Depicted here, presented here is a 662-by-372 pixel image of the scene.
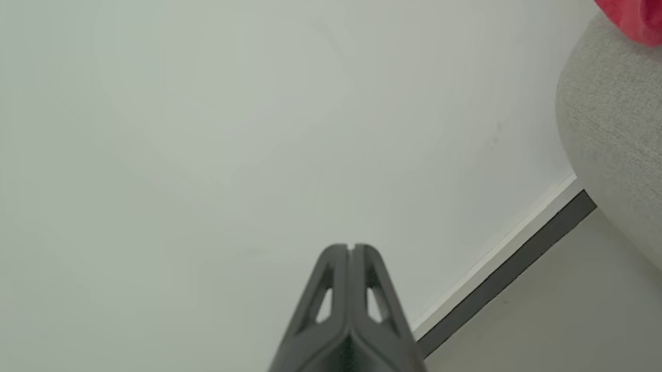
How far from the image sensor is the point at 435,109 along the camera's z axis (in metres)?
0.66

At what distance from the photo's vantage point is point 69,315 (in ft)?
2.62

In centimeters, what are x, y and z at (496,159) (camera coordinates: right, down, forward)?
(23.5, -3.7, 68.5)

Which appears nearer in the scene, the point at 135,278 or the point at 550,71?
the point at 550,71

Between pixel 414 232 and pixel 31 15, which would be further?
pixel 414 232

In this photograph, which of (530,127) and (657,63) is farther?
(530,127)

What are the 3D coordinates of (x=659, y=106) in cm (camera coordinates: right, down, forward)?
(19.5, -4.8, 28.1)

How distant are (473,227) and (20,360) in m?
0.81

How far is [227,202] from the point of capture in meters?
0.71

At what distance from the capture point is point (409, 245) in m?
0.74

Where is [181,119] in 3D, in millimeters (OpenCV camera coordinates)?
(-197, -88, 664)

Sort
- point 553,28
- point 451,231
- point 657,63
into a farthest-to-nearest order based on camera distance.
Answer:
point 451,231, point 553,28, point 657,63

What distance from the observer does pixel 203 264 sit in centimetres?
75.6

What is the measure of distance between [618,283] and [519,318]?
0.544 ft

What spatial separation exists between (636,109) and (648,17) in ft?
0.19

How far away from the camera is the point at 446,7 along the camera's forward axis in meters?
0.60

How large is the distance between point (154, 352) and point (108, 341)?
0.251 feet

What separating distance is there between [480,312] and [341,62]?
1.606ft

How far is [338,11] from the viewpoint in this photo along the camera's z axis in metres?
0.61

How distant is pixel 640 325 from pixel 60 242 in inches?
32.05

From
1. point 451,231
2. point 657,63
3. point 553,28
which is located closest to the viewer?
point 657,63

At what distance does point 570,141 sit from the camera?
1.317ft

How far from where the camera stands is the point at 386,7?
606mm
